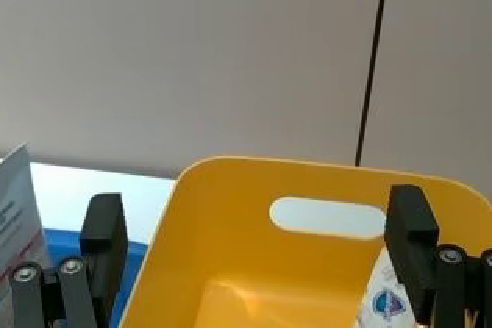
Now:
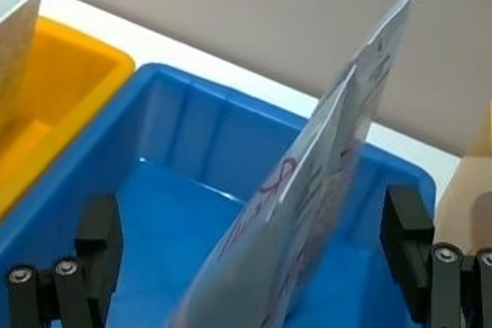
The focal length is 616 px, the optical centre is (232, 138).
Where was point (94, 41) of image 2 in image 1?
out of view
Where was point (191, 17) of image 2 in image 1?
[6, 138]
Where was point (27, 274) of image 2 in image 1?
on the gripper
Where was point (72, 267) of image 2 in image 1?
on the gripper
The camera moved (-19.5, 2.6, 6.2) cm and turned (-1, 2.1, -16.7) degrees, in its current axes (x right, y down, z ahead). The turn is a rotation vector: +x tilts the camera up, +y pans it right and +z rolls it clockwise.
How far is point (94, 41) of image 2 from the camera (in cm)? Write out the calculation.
Same point in image 1: out of view, so can't triangulate
Depth by eye ≈ 35.7 cm
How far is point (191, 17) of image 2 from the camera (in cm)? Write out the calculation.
Same point in image 1: (6, 138)
Lens distortion: small
Corrected for the turn = (6, 138) rotated by (1, -2.1, 16.7) degrees = (-9, 58)
Disparity in x = -9 - 191 = -200 px
Pixels from centre = -9 - 232 = -241 px
Depth = (focal length · move right - pixels from centre · move ahead) / disparity = (616 · (-19.5) - (-241) · 6.2) / (-200) = (-12012 - (-1494.2)) / (-200) = -10517.8 / (-200) = 52.6 cm
